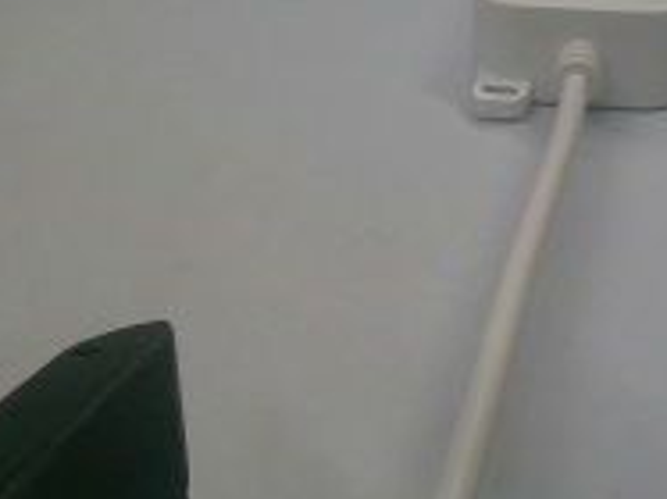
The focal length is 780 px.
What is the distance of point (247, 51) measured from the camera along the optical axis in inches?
11.02

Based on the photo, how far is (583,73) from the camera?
0.207m

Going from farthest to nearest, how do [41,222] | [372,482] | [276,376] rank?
[41,222], [276,376], [372,482]

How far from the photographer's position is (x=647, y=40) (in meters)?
0.209

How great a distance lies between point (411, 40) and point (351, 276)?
11.7 cm

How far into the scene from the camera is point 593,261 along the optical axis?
181 millimetres

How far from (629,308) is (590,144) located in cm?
6.4

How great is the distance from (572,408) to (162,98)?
17.2 centimetres

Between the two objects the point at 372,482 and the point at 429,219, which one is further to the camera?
the point at 429,219

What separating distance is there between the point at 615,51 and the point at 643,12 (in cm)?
1.3

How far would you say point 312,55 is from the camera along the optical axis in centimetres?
27.3

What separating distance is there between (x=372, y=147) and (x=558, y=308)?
8.1 cm

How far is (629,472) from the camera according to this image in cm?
13.9

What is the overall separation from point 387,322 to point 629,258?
0.200ft

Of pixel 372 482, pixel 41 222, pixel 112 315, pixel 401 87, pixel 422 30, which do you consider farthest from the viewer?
pixel 422 30

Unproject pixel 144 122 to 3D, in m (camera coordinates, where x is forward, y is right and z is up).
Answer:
(0.253, -0.057, 0.039)

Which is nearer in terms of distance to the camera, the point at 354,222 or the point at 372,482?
the point at 372,482

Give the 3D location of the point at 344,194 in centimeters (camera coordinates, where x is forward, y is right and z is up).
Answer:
(21.4, 0.4, 1.5)

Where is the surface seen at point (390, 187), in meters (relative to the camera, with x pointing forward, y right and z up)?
(0.213, 0.016, 0.017)

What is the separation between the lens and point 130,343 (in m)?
0.084

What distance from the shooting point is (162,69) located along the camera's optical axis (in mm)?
278

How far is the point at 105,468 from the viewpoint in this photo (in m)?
0.074

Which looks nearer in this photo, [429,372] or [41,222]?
[429,372]
